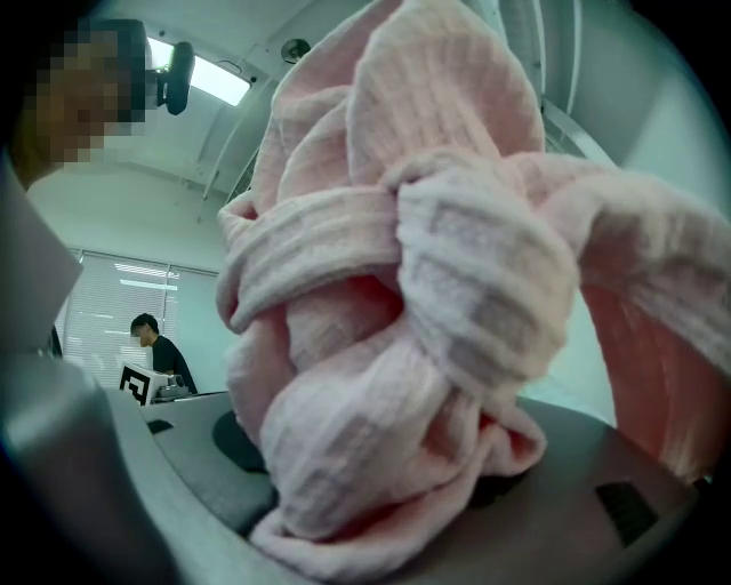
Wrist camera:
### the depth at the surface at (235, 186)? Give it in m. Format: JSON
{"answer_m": 1.22}

